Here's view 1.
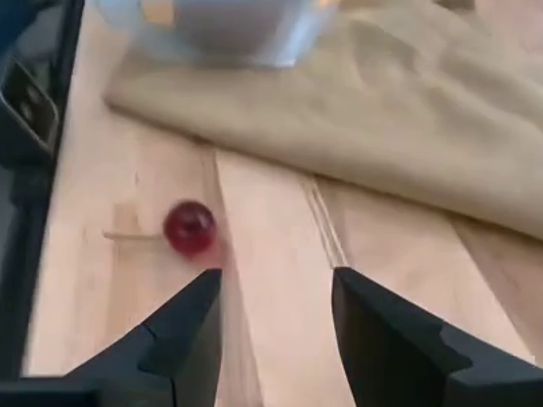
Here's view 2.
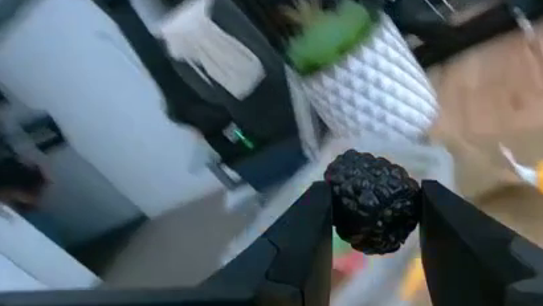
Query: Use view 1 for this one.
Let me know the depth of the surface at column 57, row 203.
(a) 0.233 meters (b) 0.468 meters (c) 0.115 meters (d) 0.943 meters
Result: a
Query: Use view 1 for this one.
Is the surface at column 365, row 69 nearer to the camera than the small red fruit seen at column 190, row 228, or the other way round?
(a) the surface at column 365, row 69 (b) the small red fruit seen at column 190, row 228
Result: b
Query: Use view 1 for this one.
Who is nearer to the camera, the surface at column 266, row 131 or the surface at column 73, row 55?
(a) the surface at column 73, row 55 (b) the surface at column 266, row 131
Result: b
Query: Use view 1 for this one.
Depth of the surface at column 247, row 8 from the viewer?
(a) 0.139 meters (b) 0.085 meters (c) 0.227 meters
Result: c
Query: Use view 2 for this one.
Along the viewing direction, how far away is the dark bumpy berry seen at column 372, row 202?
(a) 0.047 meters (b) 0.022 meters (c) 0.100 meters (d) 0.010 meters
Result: c
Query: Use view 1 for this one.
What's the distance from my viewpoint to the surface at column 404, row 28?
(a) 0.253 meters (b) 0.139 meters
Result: a
